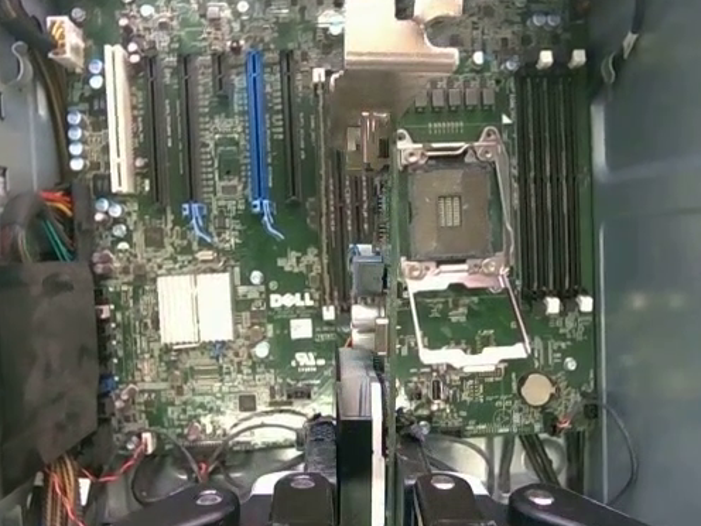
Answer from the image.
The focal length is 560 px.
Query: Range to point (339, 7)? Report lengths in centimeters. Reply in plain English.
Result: The depth of point (339, 7) is 34.0 cm.
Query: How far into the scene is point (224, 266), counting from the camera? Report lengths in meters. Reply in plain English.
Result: From where the picture was taken, point (224, 266) is about 0.339 m away.
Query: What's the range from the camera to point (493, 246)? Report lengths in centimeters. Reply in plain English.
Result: The depth of point (493, 246) is 34.7 cm.
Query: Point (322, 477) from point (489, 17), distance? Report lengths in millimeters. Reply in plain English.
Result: Going straight from point (322, 477) to point (489, 17) covers 319 mm.
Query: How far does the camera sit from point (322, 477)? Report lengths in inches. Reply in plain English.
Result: From where the picture was taken, point (322, 477) is about 4.2 in away.
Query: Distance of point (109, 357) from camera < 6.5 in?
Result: no
